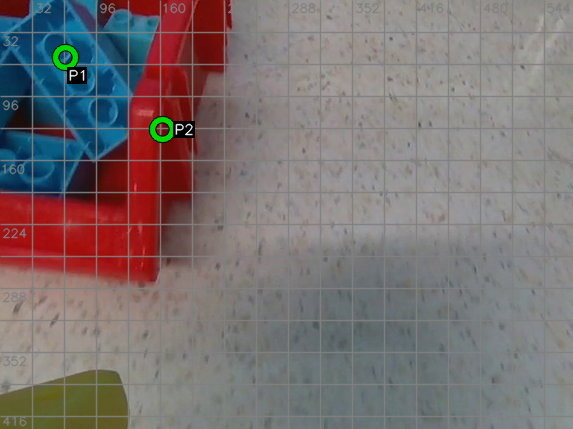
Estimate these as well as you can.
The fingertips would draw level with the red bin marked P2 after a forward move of 9.0 cm.
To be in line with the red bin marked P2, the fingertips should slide 6.6 cm to the left.
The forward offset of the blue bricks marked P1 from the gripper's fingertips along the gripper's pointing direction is 13.9 cm.
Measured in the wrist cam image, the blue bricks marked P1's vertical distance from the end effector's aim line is 4.6 cm up.
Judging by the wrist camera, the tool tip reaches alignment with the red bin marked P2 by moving up.
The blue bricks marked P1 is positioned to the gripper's left.
